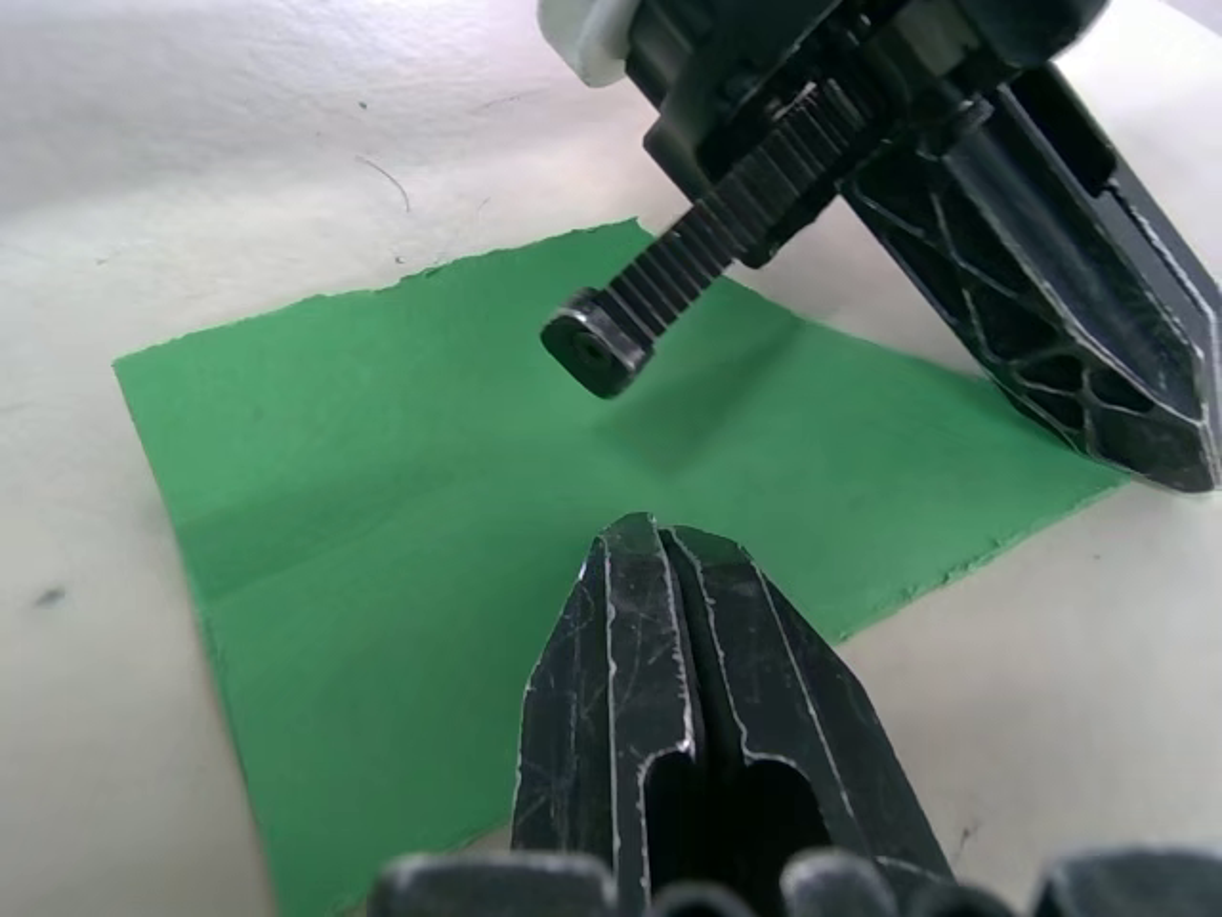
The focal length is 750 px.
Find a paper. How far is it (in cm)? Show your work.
Position in the image: (388, 478)
Endpoints: (207, 640), (999, 397)
Apparent size = sqrt((999 - 207)^2 + (640 - 397)^2) = 828 px
Actual size: about 12.9 cm
Distance from the camera = focal length * actual size / apparent size = 750 * 12.9 / 828 = 11.7 cm
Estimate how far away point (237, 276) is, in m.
0.127
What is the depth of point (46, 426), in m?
0.105
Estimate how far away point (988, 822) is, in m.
0.094
